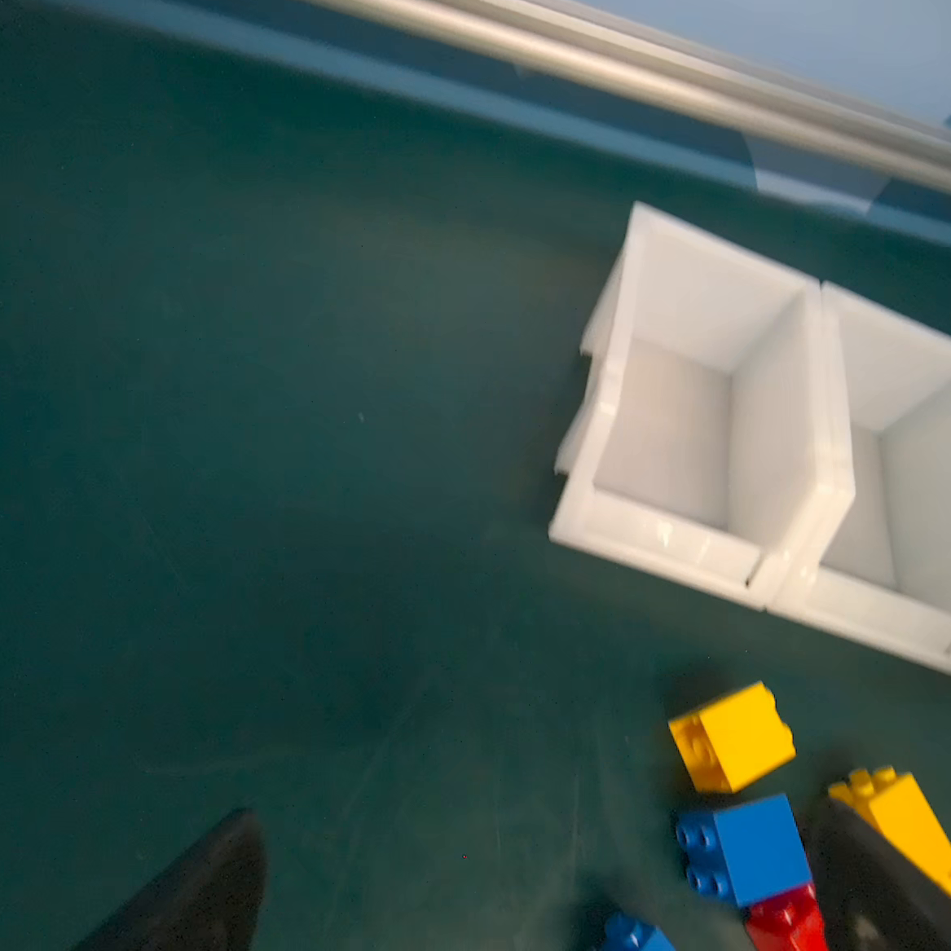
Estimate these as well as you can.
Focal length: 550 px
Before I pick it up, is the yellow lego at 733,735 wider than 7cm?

No

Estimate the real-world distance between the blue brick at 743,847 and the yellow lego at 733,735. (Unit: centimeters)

4.0

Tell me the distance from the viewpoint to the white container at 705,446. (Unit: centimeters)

35.2

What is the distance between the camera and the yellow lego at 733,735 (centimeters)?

24.4

